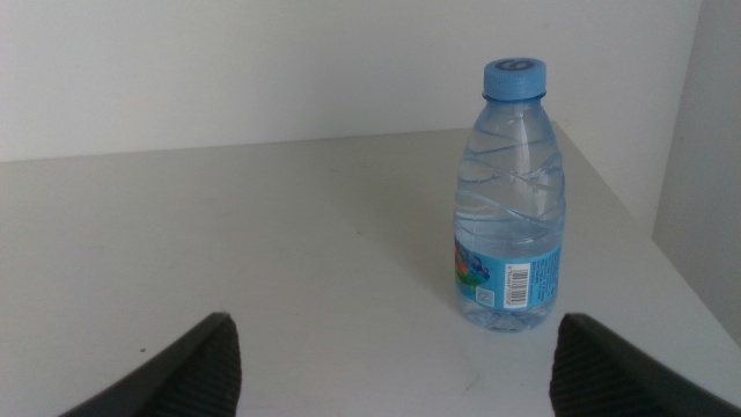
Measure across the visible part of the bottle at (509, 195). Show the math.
Actual size ≈ 6.1 cm
Edge pixels: (456, 195), (564, 195)
Apparent size = 564 − 456 = 108 px
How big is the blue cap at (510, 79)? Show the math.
Actual size ≈ 3.0 cm
Edge pixels: (484, 79), (544, 79)
Apparent size = 544 − 484 = 60 px
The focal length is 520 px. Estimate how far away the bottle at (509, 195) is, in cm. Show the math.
Distance from the camera = focal length × actual size / apparent size = 520 × 6.1 / 108 = 29.4 cm
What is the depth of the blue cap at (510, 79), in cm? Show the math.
Distance from the camera = focal length × actual size / apparent size = 520 × 3.0 / 60 = 26.0 cm
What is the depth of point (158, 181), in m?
0.574
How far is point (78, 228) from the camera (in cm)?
49.6
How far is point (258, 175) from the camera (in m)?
0.569
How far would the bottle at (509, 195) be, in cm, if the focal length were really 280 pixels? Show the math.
Distance from the camera = focal length × actual size / apparent size = 280 × 6.1 / 108 = 15.8 cm
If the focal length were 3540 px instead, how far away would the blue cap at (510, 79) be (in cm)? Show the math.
Distance from the camera = focal length × actual size / apparent size = 3540 × 3.0 / 60 = 177.0 cm
